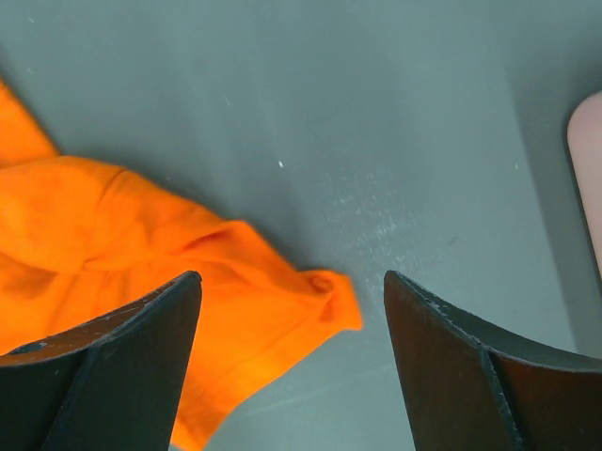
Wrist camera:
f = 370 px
Prompt: distance from camera to the surface at <78, 229>?
A. 195 millimeters B. 379 millimeters
Response: A

Prompt: Would the surface at <127, 156> be more than 430 millimeters from the camera in this shot?
A. Yes B. No
Response: B

Prompt: Depth reading at the surface at <181, 194>?
A. 121 millimeters B. 67 millimeters C. 395 millimeters D. 219 millimeters
Response: D

Prompt: Next, the distance between the surface at <127, 156> and the surface at <516, 317>.
A. 1264 millimeters B. 122 millimeters C. 579 millimeters D. 265 millimeters
Response: D

Prompt: please estimate depth for the surface at <59, 45>
A. 439 millimeters B. 207 millimeters
Response: B

Prompt: Under 100 millimeters from the camera, the surface at <54, 132>?
A. No B. Yes
Response: A

